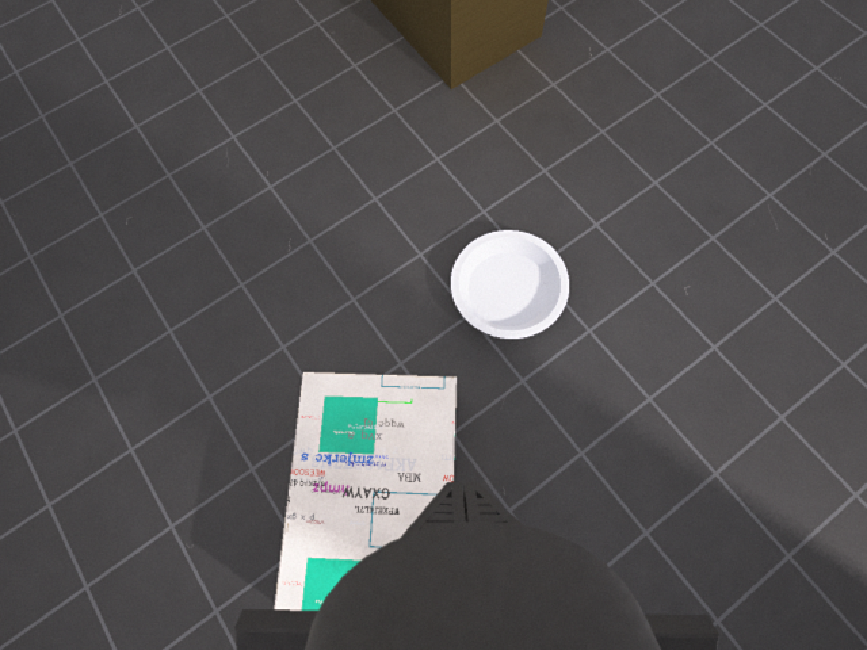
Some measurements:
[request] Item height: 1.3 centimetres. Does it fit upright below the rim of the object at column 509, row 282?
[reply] no
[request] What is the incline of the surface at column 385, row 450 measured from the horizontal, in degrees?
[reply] approx. 0 deg
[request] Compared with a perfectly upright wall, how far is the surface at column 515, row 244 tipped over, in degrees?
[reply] approx. 34 deg
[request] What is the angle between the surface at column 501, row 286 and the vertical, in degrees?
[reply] approx. 90 deg
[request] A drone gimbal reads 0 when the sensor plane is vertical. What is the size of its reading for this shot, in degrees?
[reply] approx. 71 deg
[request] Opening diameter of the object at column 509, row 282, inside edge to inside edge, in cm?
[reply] approx. 5.0 centimetres
